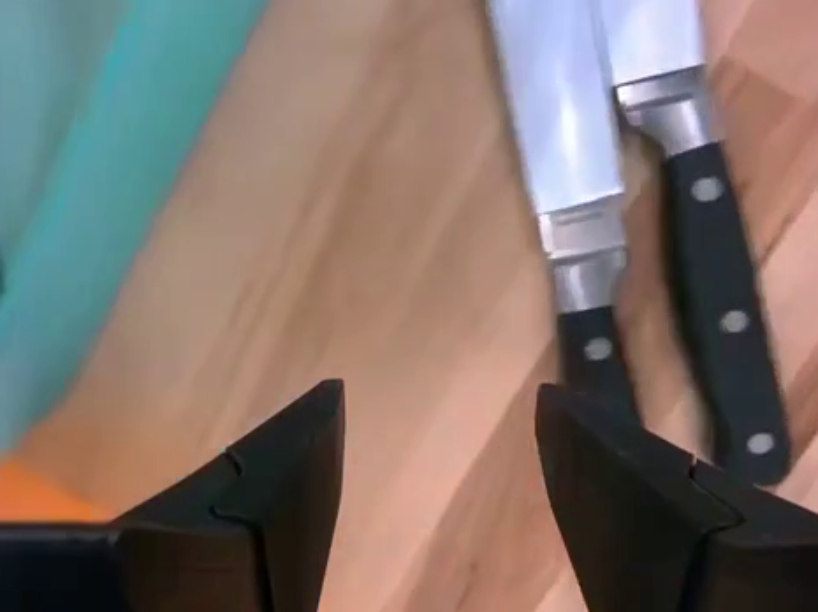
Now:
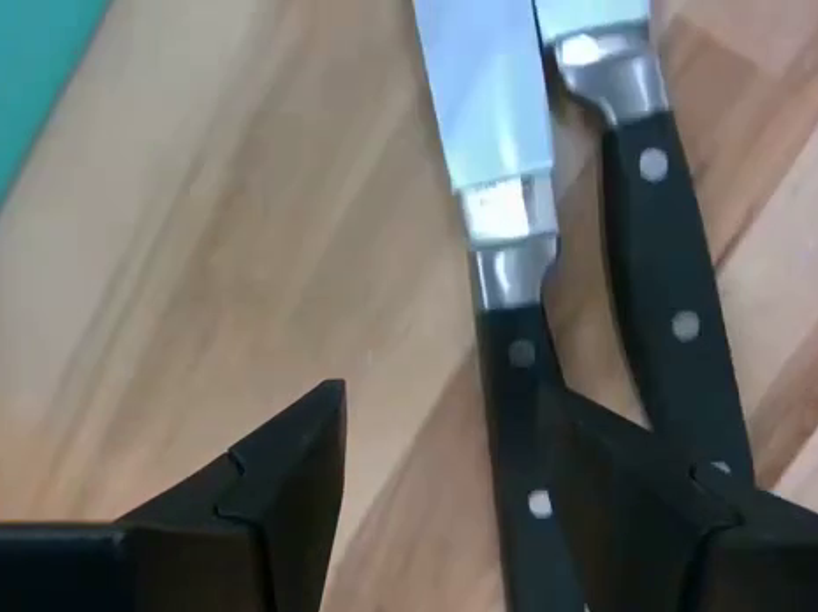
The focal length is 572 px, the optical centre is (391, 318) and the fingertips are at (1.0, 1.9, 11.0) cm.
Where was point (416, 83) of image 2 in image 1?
[500, 122]
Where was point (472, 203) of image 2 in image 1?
[549, 225]
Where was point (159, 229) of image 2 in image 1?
[282, 251]
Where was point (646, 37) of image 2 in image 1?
[697, 78]
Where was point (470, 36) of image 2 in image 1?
[550, 85]
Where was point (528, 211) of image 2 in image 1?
[598, 230]
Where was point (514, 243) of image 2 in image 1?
[586, 257]
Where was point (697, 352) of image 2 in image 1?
[740, 341]
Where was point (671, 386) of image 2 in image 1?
[720, 368]
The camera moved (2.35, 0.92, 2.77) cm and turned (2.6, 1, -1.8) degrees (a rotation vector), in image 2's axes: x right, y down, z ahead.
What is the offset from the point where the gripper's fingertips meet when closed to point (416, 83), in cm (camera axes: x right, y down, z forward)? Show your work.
Same point in image 1: (500, 122)
Lens distortion: small
Corrected for the turn = (500, 122) rotated by (-2.6, -1, 1.8) degrees = (494, 154)
Shift in x = 494 − 416 = 78 px
Pixels from centre = 494 − 391 = 103 px
Depth = (focal length × move right − pixels from centre × move ahead) ÷ shift = (572 × 2.35 − 103 × 2.77) ÷ 78 = (1344.2 − 285.31) ÷ 78 = 1058.89 ÷ 78 = 13.6 cm
Right of the camera = (x − centre x) × depth ÷ focal length = (416 − 391) × 13.6 ÷ 572 = 0.6 cm
Down from the camera = (y − centre y) × depth ÷ focal length = (83 − 318) × 13.6 ÷ 572 = -5.6 cm
From the fingertips = (right, down, depth) − fingertips = (0.6, -5.6, 13.6) − (1.0, 1.9, 11.0) = (-0.4, -7.5, 2.6) cm
Would the fingertips close on that exact spot? no
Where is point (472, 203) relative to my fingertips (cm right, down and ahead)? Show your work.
Same point in image 1: (549, 225)
Lens distortion: small
Corrected for the turn = (549, 225) rotated by (-2.6, -1, 1.8) degrees = (540, 257)
Shift in x = 540 − 472 = 68 px
Pixels from centre = 540 − 391 = 149 px
Depth = (focal length × move right − pixels from centre × move ahead) ÷ shift = (572 × 2.35 − 149 × 2.77) ÷ 68 = (1344.2 − 412.73) ÷ 68 = 931.47 ÷ 68 = 13.7 cm
Right of the camera = (x − centre x) × depth ÷ focal length = (472 − 391) × 13.7 ÷ 572 = 1.9 cm
Down from the camera = (y − centre y) × depth ÷ focal length = (203 − 318) × 13.7 ÷ 572 = -2.8 cm
From the fingertips = (right, down, depth) − fingertips = (1.9, -2.8, 13.7) − (1.0, 1.9, 11.0) = (0.9, -4.7, 2.7) cm
Would the fingertips close on that exact spot? no
